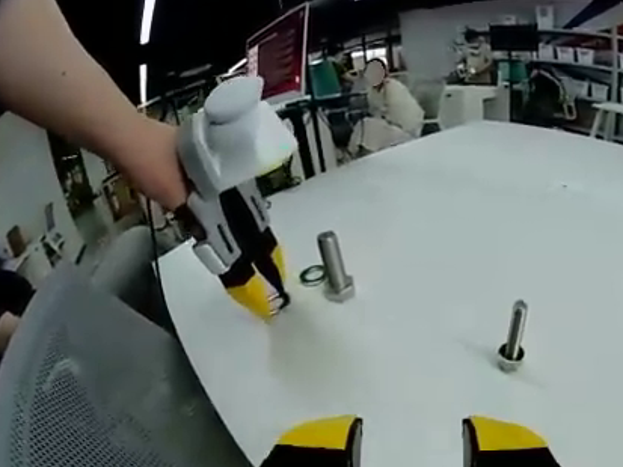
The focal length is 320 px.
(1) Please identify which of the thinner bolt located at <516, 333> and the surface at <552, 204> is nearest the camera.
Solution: Should be the thinner bolt located at <516, 333>.
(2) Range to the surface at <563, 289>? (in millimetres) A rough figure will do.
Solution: It's about 227 mm away.
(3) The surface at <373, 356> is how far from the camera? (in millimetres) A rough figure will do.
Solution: The camera is 236 mm from the surface at <373, 356>.
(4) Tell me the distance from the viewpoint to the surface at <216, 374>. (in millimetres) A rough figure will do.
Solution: Depth: 267 mm.
